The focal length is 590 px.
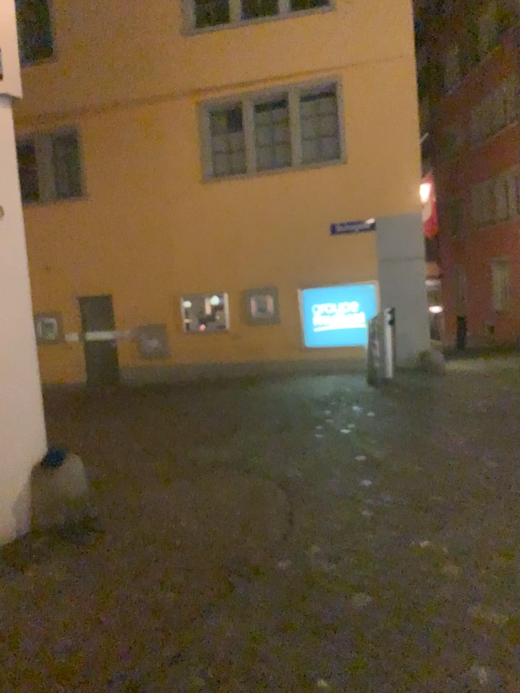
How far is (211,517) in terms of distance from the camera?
13.7ft

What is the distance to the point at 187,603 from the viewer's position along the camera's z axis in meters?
3.04

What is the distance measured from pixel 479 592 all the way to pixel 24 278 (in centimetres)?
339

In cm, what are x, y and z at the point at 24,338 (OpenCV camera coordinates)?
(-163, 0, 407)

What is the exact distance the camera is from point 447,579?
120 inches

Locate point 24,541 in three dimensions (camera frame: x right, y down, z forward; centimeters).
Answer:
(-156, 135, 389)

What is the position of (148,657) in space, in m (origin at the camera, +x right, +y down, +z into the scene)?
(-0.49, 1.43, 2.63)

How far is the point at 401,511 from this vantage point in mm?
4016

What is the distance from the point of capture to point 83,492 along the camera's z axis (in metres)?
4.23

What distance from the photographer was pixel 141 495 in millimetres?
4660

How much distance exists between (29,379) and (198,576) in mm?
1829

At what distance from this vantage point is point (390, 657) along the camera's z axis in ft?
7.99

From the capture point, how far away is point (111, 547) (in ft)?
12.3

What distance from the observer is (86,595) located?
3.19 m

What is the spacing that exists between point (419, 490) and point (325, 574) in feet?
4.77

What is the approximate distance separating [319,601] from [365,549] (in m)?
0.63
